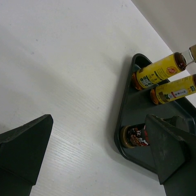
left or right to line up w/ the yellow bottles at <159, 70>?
right
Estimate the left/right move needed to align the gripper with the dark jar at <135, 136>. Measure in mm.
right by 58 millimeters
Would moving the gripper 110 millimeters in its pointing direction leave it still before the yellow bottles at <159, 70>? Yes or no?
yes
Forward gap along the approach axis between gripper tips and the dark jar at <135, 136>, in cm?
approximately 3.8 centimeters
